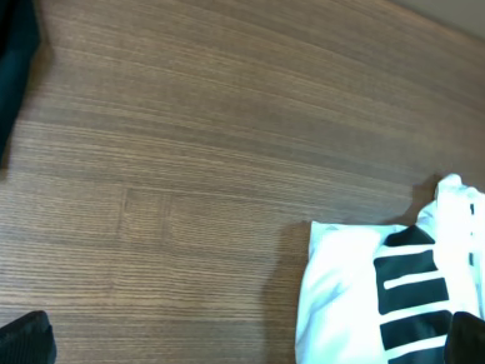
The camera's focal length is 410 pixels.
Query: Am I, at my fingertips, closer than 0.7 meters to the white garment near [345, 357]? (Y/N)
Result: Y.
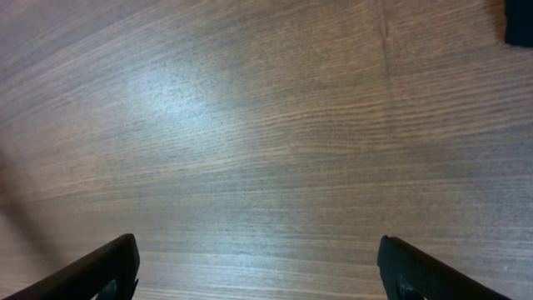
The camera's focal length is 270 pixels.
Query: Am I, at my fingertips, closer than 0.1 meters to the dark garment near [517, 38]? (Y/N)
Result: N.
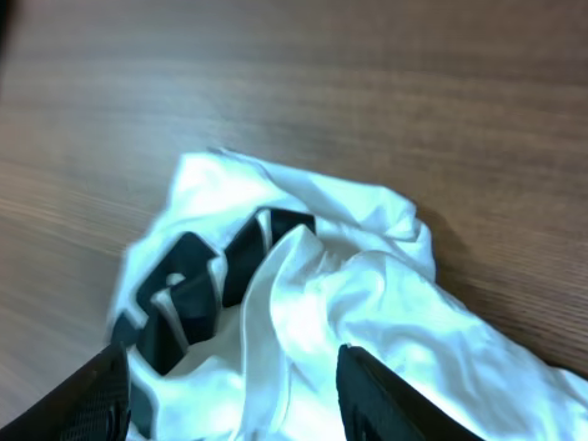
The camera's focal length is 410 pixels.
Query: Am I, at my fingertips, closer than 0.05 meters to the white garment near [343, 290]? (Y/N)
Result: N.
